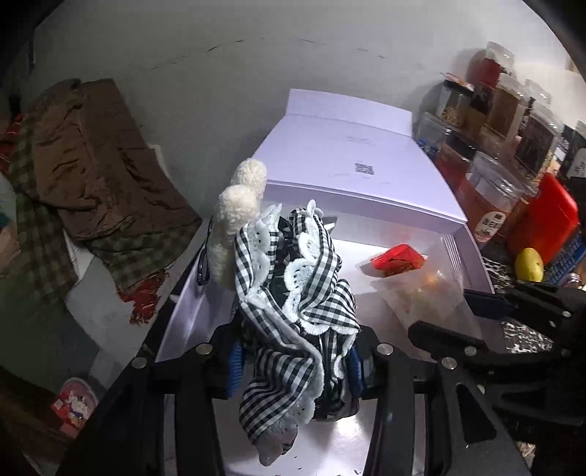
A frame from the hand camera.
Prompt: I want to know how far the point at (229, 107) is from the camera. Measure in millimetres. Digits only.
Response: 425

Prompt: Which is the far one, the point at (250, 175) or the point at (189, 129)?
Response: point at (189, 129)

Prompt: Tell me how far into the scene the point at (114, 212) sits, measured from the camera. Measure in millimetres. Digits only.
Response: 435

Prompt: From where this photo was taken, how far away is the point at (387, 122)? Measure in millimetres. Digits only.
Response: 316

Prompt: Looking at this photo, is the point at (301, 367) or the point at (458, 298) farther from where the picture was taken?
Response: point at (458, 298)

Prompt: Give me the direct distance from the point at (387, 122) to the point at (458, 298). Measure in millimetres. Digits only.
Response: 316

